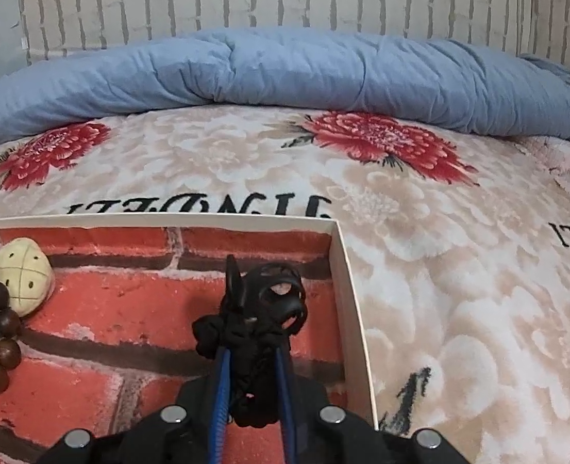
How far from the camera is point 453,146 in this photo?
489mm

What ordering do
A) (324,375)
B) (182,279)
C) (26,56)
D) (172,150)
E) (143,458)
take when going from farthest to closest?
(26,56), (172,150), (182,279), (324,375), (143,458)

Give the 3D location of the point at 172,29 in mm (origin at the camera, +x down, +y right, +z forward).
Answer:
(-647, -324, 801)

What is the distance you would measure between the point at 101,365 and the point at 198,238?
0.116 metres

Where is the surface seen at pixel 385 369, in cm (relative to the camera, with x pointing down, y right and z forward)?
(8.0, 6.2, 17.1)

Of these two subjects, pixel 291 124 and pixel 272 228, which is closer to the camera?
pixel 272 228

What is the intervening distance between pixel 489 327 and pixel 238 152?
0.329 metres

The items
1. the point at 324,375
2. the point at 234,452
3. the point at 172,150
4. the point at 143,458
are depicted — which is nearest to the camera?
the point at 143,458

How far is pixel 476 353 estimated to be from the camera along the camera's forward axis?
0.170 meters

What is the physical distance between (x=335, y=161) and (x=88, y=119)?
20.09 inches

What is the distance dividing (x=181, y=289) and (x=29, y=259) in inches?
4.49

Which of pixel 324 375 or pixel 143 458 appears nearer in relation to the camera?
pixel 143 458

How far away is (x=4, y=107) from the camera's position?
477mm

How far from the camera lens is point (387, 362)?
175 mm

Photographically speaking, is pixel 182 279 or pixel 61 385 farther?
pixel 182 279

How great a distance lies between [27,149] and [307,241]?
1.874ft

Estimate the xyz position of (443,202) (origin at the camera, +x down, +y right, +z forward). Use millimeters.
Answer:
(-36, 172, 313)

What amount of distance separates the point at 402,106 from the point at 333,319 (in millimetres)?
501

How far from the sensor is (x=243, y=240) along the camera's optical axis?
9.09 inches

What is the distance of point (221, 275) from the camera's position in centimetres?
21.8

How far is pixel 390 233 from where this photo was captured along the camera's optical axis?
0.270 metres

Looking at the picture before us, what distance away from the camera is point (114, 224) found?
22.3 cm

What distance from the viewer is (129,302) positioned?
19.1 cm
